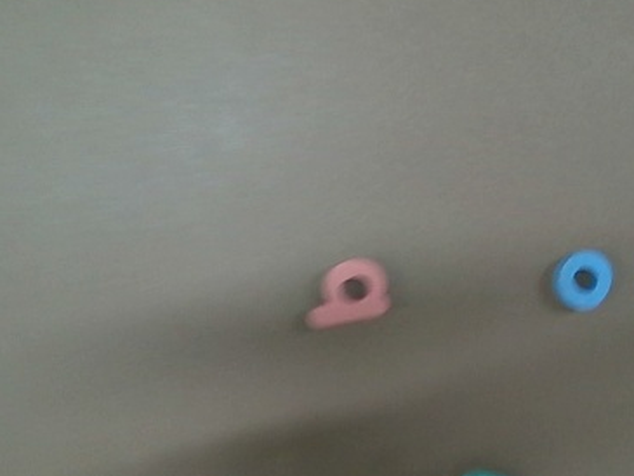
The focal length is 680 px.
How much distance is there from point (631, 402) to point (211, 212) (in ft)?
0.678

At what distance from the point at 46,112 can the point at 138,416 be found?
4.98 inches

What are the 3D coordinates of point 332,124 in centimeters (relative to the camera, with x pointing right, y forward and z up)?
(0.7, 28.1, 4.6)

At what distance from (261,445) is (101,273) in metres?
0.097

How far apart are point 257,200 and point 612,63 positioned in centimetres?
16.4

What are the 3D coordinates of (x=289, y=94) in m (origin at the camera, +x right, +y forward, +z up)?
(-0.011, 0.280, 0.058)

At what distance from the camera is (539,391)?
29.2 centimetres

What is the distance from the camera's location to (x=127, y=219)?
0.908ft

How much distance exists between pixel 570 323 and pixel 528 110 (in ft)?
0.314

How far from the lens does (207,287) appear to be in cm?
28.0

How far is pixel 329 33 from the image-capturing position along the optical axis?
0.280m

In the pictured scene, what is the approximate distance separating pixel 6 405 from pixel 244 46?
0.570 feet

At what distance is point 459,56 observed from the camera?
0.284 metres

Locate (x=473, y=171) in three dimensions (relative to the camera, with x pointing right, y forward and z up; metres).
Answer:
(0.067, 0.286, 0.028)

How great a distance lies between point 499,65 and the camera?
0.285 metres

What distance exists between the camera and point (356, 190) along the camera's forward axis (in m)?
0.283

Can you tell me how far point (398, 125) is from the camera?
283 mm

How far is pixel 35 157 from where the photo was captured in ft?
0.896
